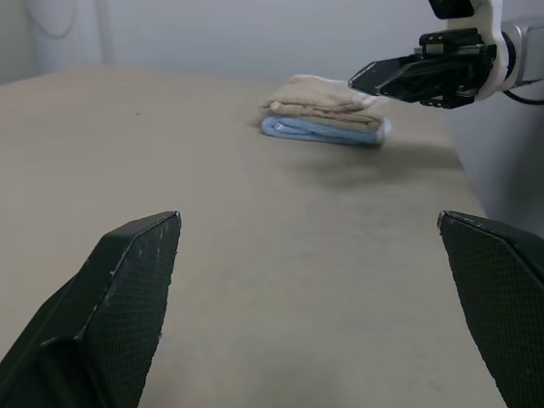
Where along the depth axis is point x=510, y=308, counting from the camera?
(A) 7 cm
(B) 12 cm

A

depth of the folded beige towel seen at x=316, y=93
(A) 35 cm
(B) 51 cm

B

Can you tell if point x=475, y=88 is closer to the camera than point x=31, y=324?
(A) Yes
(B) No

B

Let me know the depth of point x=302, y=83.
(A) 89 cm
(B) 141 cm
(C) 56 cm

C

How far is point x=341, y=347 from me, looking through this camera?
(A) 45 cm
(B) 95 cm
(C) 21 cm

C

